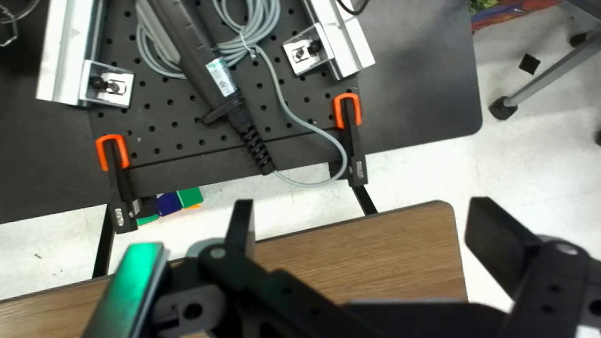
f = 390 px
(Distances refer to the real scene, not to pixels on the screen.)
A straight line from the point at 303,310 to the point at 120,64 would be 45.2 cm long.
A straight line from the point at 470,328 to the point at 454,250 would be 49.1 cm long.
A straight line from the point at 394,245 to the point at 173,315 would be 45.3 cm long.
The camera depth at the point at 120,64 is 45.4 cm.
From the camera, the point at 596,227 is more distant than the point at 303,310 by 136.1 cm.
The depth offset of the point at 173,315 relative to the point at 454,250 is -43.1 cm.
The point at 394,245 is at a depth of 52.9 cm.
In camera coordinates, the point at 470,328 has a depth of 8.8 cm.
